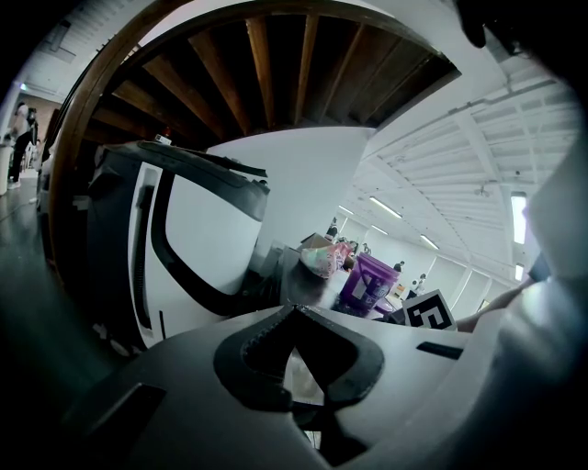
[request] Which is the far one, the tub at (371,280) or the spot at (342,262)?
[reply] The spot at (342,262), by depth.
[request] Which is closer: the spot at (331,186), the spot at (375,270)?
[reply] Closer: the spot at (375,270)
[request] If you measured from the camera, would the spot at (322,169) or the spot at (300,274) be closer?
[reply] Pretty sure it's the spot at (300,274).
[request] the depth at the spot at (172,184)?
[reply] Looks like 262 mm.
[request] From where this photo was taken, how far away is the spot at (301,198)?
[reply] 1570 mm from the camera.
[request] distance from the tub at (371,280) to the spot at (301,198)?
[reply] 1314 mm or so.
